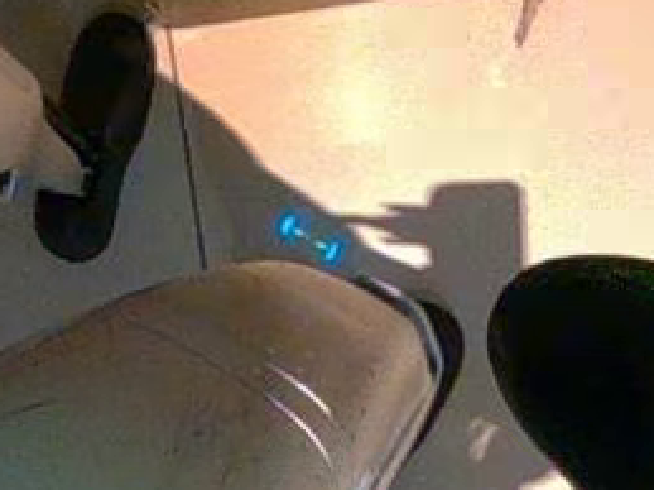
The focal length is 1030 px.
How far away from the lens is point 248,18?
72.4 cm

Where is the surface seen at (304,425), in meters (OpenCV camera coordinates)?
(-0.005, 0.037, 0.208)

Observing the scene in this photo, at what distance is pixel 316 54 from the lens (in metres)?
0.72

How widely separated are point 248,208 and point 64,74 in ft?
0.57

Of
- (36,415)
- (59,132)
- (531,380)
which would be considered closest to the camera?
(531,380)

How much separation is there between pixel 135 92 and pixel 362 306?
1.402 feet

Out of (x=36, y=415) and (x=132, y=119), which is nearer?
(x=36, y=415)

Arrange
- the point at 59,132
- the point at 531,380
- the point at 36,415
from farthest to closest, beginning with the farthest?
1. the point at 59,132
2. the point at 36,415
3. the point at 531,380

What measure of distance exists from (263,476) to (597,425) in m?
0.10

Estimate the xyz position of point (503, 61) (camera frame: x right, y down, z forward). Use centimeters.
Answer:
(11.5, -12.3, 71.2)

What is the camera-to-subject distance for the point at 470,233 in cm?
71.0

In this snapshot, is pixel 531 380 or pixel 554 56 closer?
pixel 531 380

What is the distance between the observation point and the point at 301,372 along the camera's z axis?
222 mm

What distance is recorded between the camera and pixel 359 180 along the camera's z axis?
717mm

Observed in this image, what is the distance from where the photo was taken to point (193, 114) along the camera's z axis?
28.60 inches

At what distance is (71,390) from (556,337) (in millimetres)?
98

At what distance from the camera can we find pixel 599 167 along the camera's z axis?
70.6 centimetres

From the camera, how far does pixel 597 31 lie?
0.71m

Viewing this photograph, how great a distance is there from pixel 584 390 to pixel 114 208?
2.119 ft

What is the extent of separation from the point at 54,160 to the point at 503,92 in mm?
305

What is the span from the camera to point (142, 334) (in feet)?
0.67

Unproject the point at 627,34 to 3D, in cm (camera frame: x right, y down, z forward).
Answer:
(19.2, -13.8, 70.7)
